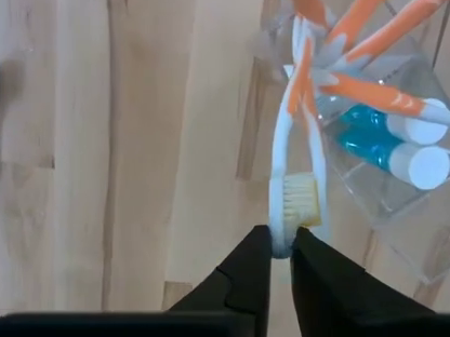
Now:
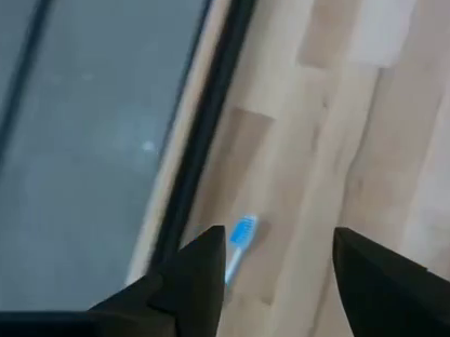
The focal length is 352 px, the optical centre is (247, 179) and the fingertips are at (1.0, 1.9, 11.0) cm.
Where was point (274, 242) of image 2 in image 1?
[33, 89]
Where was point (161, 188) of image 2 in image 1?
out of view
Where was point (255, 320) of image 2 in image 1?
[40, 189]
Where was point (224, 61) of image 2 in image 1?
out of view
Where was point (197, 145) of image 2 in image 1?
out of view
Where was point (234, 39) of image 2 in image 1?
out of view
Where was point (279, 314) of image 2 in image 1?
[68, 178]
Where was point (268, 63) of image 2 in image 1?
out of view
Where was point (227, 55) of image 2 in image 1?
out of view
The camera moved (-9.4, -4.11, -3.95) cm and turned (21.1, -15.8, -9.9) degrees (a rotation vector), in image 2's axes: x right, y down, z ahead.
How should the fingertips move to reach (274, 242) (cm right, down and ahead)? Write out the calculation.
Match in image 1: (33, 89)
Lens distortion: small
With the camera's turn undone = (33, 89) rotated by (-21.1, 15.8, 9.9) degrees = (160, 201)
Parallax in x = 160 - 274 = -114 px
Pixels from centre = 160 - 247 = -87 px
Depth = (focal length × move right - pixels from centre × move ahead) / parallax = (352 × (-9.4) - (-87) × (-3.95)) / (-114) = (-3308.8 - 343.65) / (-114) = -3652.45 / (-114) = 32.0 cm
Right of the camera = (x - centre x) × depth / focal length = (274 - 247) × 32.0 / 352 = 2.5 cm
Down from the camera = (y - centre y) × depth / focal length = (242 - 179) × 32.0 / 352 = 5.7 cm
From the fingertips = (right, down, depth) - fingertips = (2.5, 5.7, 32.0) - (1.0, 1.9, 11.0) = (1.5, 3.8, 21.0) cm
Between the fingers? no
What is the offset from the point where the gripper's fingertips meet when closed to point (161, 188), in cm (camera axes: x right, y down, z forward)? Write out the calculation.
Match in image 1: out of view, so can't triangulate
Depth ≈ 33.0 cm
Right of the camera = (x - centre x) × depth / focal length = (161 - 247) × 33.0 / 352 = -8.1 cm
Down from the camera = (y - centre y) × depth / focal length = (188 - 179) × 33.0 / 352 = 0.8 cm
From the fingertips = (right, down, depth) - fingertips = (-8.1, 0.8, 33.0) - (1.0, 1.9, 11.0) = (-9.1, -1.1, 22.0) cm
Between the fingers? no
